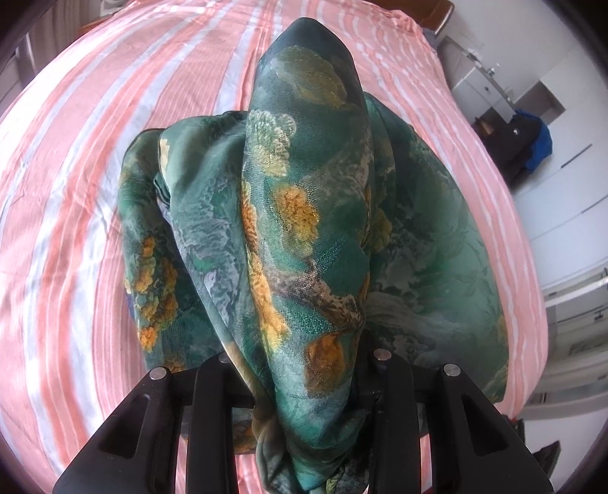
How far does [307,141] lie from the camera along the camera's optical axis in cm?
6.0

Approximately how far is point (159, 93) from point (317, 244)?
36.0 cm

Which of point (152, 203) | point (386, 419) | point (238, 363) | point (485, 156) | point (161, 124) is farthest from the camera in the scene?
point (485, 156)

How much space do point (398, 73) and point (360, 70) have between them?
249mm

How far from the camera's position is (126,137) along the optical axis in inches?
7.84

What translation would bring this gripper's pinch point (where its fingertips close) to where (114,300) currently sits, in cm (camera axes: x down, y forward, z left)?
(0.7, 2.1, 16.1)

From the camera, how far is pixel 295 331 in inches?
2.37

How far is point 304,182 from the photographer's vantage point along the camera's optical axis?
60 millimetres

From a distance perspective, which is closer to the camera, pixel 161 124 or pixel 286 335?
pixel 286 335

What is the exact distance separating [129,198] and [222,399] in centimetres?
12.7

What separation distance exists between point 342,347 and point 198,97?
356mm

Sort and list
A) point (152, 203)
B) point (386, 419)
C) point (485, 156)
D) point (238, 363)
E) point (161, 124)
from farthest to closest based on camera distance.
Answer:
1. point (485, 156)
2. point (161, 124)
3. point (152, 203)
4. point (238, 363)
5. point (386, 419)

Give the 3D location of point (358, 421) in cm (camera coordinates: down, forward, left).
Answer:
(5.7, 6.2, -1.9)

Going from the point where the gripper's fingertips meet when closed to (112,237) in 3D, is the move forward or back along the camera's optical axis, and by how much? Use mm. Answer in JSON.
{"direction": "forward", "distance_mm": 36}

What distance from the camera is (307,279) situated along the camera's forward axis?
60mm

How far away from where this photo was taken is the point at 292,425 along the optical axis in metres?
0.061

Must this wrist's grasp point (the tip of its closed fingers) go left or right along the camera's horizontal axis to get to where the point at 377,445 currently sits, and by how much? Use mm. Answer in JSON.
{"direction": "right", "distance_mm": 20}

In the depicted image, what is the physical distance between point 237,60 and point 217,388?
50.0cm

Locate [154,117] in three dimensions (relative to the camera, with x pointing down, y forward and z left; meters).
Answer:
(-0.174, 0.221, 0.190)

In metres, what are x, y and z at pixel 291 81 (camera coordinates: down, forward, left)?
(-0.056, 0.061, 0.003)

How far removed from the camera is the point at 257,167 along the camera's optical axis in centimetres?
6.4

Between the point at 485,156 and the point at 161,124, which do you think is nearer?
the point at 161,124

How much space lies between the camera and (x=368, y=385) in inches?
2.65

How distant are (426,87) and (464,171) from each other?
474 millimetres

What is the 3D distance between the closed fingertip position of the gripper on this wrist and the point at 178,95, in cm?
33.6

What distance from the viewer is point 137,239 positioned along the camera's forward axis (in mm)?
110

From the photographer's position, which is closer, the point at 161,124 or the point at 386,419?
the point at 386,419
